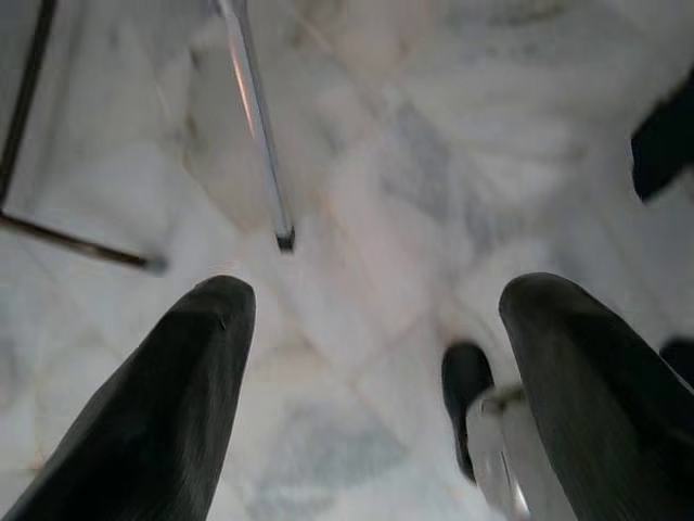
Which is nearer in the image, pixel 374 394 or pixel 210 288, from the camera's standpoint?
pixel 210 288

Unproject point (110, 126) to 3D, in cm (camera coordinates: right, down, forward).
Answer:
(-43.6, -24.0, 79.7)

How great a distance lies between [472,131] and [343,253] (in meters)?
0.269

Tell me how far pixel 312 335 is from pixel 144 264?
0.286 meters

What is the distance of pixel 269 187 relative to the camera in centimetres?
61.9

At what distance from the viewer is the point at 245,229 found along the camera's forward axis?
2.276 ft

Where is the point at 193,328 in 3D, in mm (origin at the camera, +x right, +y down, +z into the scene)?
(-26, 11, 72)

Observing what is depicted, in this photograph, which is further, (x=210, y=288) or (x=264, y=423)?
(x=264, y=423)

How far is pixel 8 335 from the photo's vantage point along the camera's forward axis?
76.2 cm

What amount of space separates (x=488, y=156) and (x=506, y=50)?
173 mm

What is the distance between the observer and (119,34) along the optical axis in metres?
0.814

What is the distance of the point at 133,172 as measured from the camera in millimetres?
767

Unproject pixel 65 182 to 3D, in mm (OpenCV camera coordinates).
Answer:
(-522, -139, 804)

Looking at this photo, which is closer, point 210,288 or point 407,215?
point 210,288

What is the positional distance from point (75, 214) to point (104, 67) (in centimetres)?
27.8

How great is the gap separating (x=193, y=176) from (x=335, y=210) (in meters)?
0.248

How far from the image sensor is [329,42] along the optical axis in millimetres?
709

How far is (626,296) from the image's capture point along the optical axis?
620 millimetres

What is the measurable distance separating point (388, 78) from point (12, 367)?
0.793 meters

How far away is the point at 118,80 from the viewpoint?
0.804 meters

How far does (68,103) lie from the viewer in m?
0.822
